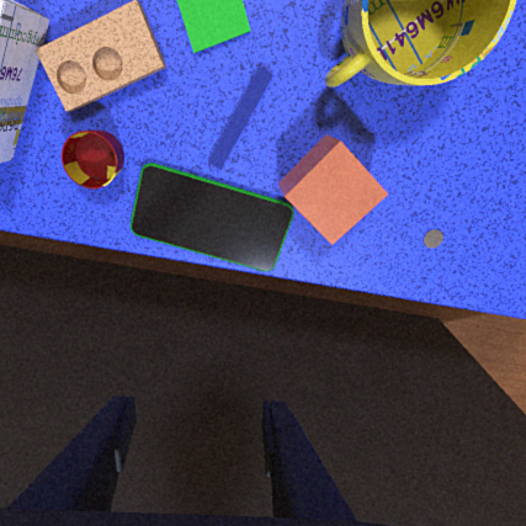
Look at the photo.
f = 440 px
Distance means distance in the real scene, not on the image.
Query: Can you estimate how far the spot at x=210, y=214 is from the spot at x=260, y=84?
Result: 12 centimeters
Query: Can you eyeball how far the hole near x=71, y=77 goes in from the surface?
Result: 1 centimeter
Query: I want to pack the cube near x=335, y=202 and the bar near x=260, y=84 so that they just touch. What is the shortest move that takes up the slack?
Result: 5 centimeters
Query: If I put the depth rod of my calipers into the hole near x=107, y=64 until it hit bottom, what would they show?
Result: 1 centimeter
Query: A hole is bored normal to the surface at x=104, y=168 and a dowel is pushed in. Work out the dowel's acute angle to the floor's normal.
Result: 0 deg
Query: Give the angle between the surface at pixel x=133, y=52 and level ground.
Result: 0 deg
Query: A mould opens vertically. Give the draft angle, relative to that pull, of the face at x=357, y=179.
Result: 90 deg
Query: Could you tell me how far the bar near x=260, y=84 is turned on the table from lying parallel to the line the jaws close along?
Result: 62 deg
